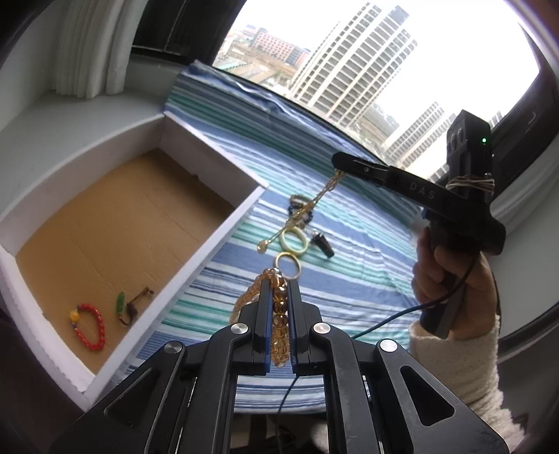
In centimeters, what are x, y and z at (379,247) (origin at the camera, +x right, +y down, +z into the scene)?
(35.3, 5.7, 69.0)

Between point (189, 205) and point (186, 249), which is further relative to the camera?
point (189, 205)

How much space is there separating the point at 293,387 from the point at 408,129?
1046 mm

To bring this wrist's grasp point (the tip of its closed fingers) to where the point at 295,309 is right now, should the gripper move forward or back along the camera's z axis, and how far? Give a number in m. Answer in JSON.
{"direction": "back", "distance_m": 0.037}

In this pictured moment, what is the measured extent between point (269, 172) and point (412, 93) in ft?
2.39

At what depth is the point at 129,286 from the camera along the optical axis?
0.27 m

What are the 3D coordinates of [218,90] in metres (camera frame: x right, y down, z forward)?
(-0.186, -0.438, 0.554)

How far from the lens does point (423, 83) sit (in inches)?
23.08

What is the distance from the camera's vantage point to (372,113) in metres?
0.77

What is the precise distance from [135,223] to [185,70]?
1.765 ft

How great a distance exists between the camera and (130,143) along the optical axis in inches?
13.72

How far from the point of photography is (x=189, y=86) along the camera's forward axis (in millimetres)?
529

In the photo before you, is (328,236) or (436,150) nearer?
(328,236)

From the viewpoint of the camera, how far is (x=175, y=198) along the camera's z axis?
40.1cm

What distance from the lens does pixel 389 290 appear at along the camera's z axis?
59.3cm

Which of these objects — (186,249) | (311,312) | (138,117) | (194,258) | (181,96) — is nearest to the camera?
(311,312)

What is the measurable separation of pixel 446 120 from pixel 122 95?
4.387ft

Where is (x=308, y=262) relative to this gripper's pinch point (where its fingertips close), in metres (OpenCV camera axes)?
(0.071, 0.038, 0.362)

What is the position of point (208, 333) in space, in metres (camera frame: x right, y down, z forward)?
(-0.110, 0.164, 0.302)

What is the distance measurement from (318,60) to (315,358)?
918 millimetres

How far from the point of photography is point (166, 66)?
49.4 cm

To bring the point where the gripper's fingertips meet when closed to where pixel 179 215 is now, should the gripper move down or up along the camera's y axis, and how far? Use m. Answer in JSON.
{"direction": "up", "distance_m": 0.064}

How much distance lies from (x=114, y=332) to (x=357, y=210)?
2.528 feet

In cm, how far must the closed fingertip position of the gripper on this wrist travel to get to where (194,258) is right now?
17.1

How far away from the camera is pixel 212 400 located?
44 mm

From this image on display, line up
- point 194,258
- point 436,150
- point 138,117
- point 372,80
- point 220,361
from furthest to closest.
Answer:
point 436,150 > point 372,80 > point 138,117 > point 194,258 > point 220,361

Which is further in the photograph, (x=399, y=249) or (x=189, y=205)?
(x=399, y=249)
